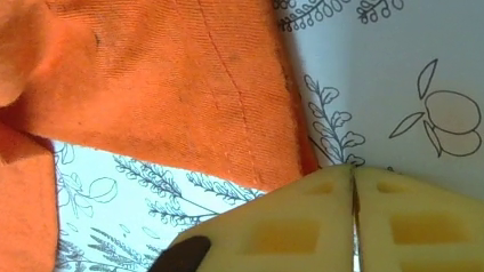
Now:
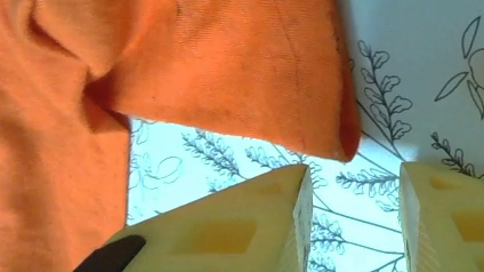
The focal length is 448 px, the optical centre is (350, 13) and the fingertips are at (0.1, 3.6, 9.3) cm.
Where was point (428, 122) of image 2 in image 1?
[382, 157]
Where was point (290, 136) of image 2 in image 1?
[243, 173]
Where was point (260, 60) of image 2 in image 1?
[200, 94]
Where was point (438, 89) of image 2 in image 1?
[393, 127]
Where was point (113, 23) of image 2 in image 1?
[14, 58]
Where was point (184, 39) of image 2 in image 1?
[108, 70]
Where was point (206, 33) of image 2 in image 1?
[133, 64]
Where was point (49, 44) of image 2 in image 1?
out of view
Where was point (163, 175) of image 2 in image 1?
[97, 194]
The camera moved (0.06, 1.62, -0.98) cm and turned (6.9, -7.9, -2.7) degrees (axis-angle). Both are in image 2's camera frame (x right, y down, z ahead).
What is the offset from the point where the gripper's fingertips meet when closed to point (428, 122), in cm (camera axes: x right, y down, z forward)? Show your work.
Same point in image 1: (382, 157)
Lens distortion: small
Without the rotation = (382, 157) rotated by (-6.9, 7.9, 2.7) degrees = (440, 226)
Shift in y = 226 − 122 = 104 px
Pixels from centre = 226 − 13 = 213 px
Depth = (focal length × move down − pixels from centre × move ahead) ÷ shift = (448 × 1.62 − 213 × (-0.98)) ÷ 104 = (725.76 − (-208.74)) ÷ 104 = 934.5 ÷ 104 = 9.0 cm
Right of the camera = (x − centre x) × depth ÷ focal length = (428 − 350) × 9.0 ÷ 448 = 1.6 cm
Down from the camera = (y − centre y) × depth ÷ focal length = (122 − 13) × 9.0 ÷ 448 = 2.2 cm
Offset = (right, down, depth) − fingertips = (1.6, 2.2, 9.0) − (0.1, 3.6, 9.3) = (1.5, -1.4, -0.3) cm
If I closed now, would that point be between the fingertips? maybe
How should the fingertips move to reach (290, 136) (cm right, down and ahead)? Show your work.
Same point in image 1: (243, 173)
Lens distortion: small
Without the rotation = (243, 173) rotated by (-6.9, 7.9, 2.7) degrees = (294, 228)
Shift in y = 228 − 136 = 92 px
Pixels from centre = 228 − 13 = 215 px
Depth = (focal length × move down − pixels from centre × move ahead) ÷ shift = (448 × 1.62 − 215 × (-0.98)) ÷ 92 = (725.76 − (-210.7)) ÷ 92 = 936.46 ÷ 92 = 10.2 cm
Right of the camera = (x − centre x) × depth ÷ focal length = (290 − 350) × 10.2 ÷ 448 = -1.4 cm
Down from the camera = (y − centre y) × depth ÷ focal length = (136 − 13) × 10.2 ÷ 448 = 2.8 cm
Offset = (right, down, depth) − fingertips = (-1.4, 2.8, 10.2) − (0.1, 3.6, 9.3) = (-1.5, -0.8, 0.9) cm
If I closed now, would that point be between the fingertips? maybe
